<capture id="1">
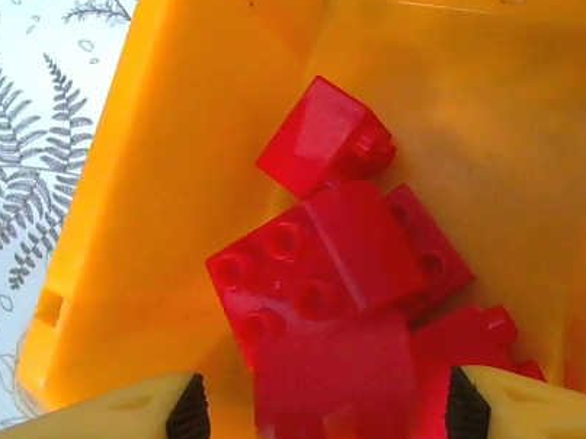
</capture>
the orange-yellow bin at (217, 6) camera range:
14.1 centimeters.
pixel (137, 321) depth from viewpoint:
14.8 centimeters.
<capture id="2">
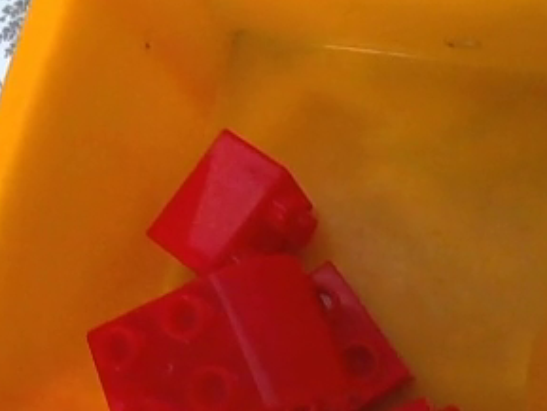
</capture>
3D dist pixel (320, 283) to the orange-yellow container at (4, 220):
7.4 centimeters.
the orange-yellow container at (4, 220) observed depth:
13.8 centimeters.
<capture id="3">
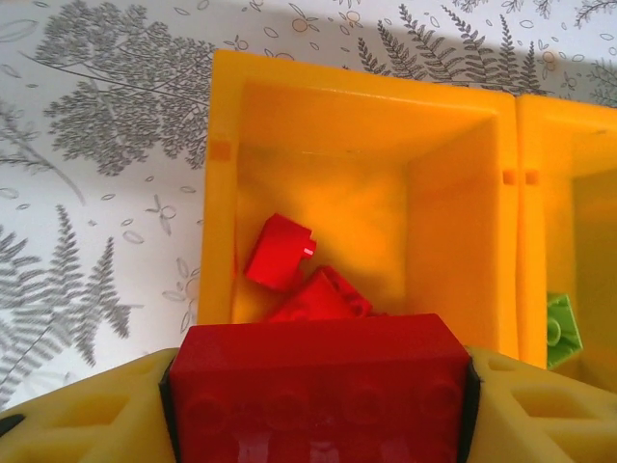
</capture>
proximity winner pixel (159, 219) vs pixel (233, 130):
Pixel (233, 130).
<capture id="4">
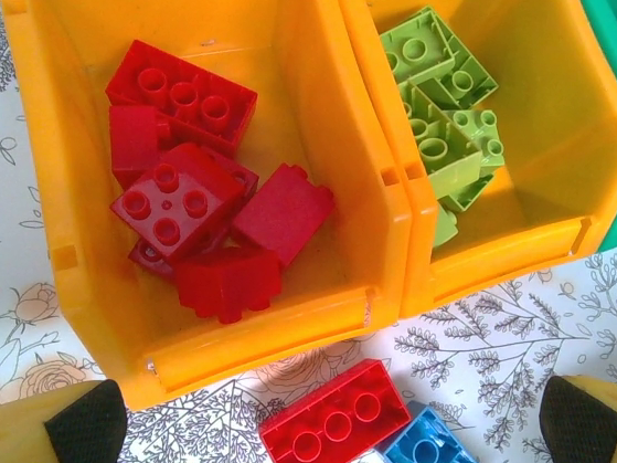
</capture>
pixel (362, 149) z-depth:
16.3 centimeters.
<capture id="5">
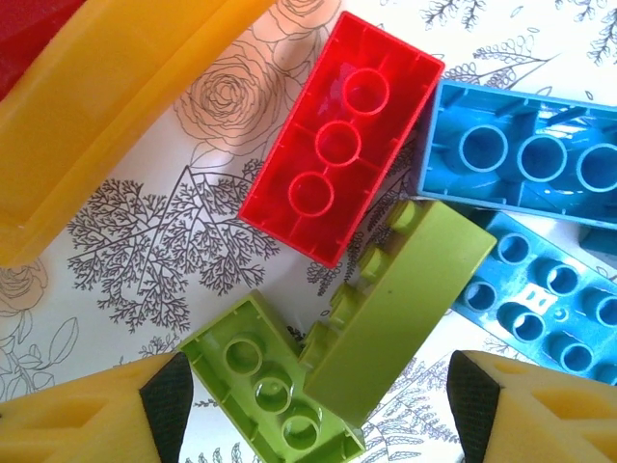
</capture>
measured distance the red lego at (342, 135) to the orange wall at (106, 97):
6.2 centimeters.
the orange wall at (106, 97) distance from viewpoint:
9.3 centimeters.
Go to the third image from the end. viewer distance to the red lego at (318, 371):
7.4 centimeters.
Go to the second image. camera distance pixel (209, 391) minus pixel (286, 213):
-2.6 centimeters.
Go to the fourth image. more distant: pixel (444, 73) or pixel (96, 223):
Pixel (444, 73).
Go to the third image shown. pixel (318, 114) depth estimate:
15.6 centimeters.
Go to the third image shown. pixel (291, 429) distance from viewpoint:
7.6 centimeters.
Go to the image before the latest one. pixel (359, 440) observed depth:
19.1 centimeters.
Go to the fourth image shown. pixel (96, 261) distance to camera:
14.7 centimeters.
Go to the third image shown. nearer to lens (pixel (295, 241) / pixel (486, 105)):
Pixel (486, 105).
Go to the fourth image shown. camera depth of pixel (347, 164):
17.9 centimeters.
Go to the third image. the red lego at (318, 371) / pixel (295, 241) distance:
10.1 centimeters.
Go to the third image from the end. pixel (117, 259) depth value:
18.5 centimeters.
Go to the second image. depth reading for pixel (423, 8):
18.1 centimeters.
